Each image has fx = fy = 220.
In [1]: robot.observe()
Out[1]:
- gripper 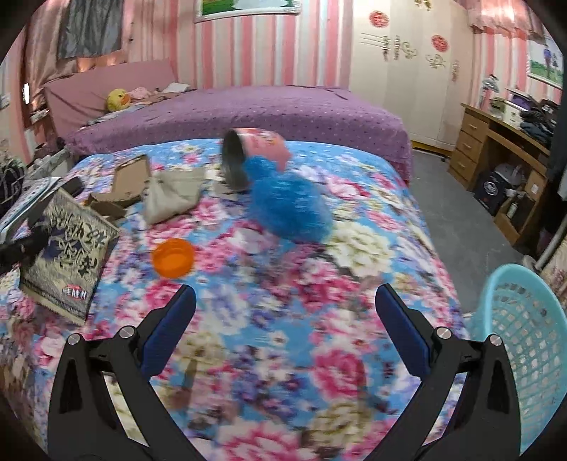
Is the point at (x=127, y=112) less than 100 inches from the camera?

Yes.

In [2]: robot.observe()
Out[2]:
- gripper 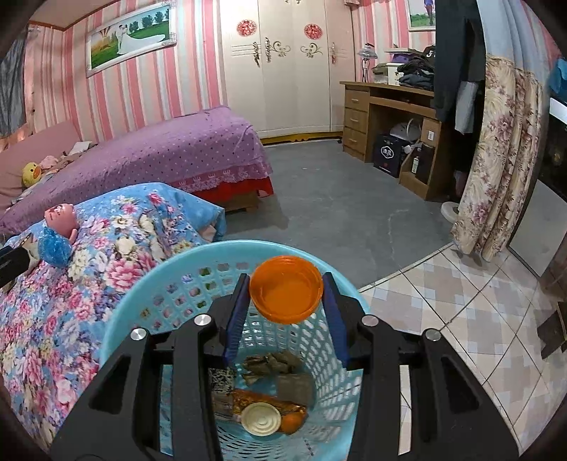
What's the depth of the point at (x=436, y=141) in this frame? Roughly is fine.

Around 41 inches.

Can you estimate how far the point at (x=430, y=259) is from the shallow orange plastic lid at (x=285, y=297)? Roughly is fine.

Around 40 inches.

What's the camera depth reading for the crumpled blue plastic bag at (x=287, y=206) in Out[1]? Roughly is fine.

Around 7 inches.

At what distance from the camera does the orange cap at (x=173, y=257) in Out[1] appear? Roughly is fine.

Around 7 inches.

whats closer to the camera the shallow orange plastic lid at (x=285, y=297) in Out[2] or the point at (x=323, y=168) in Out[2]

The shallow orange plastic lid at (x=285, y=297) in Out[2].

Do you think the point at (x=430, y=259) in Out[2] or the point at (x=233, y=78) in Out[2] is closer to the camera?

The point at (x=430, y=259) in Out[2].

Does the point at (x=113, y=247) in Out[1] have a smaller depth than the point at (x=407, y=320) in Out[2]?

Yes.

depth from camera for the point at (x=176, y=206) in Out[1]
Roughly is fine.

Around 9 inches.

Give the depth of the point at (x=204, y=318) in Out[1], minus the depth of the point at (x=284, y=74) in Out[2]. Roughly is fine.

-73 inches.

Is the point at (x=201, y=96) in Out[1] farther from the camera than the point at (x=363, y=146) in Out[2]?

No.

